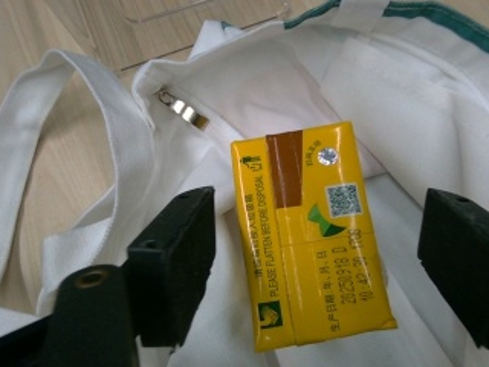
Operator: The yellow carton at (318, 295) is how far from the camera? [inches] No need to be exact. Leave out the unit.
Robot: 4
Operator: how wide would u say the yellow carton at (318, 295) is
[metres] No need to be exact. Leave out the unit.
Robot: 0.04
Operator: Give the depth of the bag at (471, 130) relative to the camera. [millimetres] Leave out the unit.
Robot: 176
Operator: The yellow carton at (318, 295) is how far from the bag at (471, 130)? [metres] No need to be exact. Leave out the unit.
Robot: 0.14
